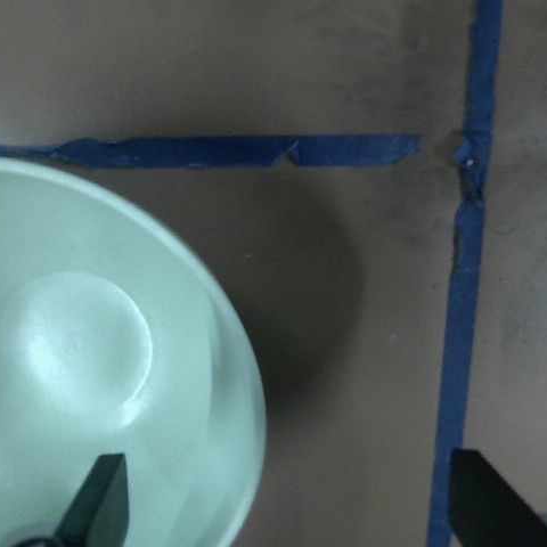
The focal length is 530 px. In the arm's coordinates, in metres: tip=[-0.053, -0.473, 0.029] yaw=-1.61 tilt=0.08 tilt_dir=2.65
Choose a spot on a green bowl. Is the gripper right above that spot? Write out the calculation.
Green bowl: pixel (57, 335)
Spot straight below the gripper: (282, 417)
Error right in the picture: about -0.076 m
Error up in the picture: about 0.033 m
Picture right, in the arm's axes = (cos(yaw), sin(yaw)) = (cos(-1.61), sin(-1.61)) = (-0.039, -0.999)
Picture up, in the arm's axes = (-sin(yaw), cos(yaw)) = (0.999, -0.039)
Move = error right * picture right + error up * picture up = -0.076 * (-0.039, -0.999) + 0.033 * (0.999, -0.039) = (0.036, 0.075) m
Goal = tip + move = (-0.053, -0.473) + (0.036, 0.075) = (-0.017, -0.398) m
Distance to move = sqrt(0.036^2 + 0.075^2) = 0.083 m
Lined up (within 0.02 m)? 0.083 >= 0.02, so no
